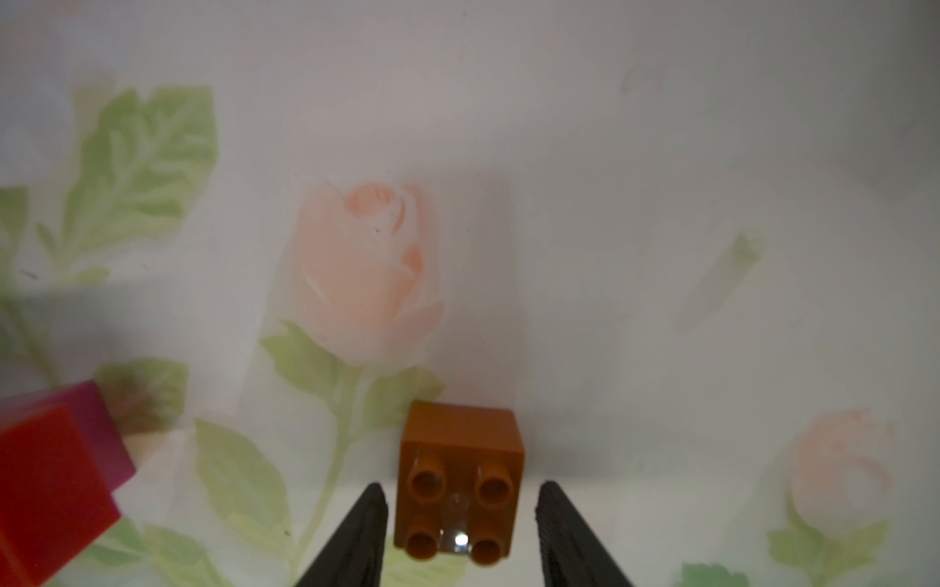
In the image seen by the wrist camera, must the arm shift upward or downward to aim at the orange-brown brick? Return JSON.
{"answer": "up"}

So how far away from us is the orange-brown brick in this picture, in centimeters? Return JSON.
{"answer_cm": 8.4}

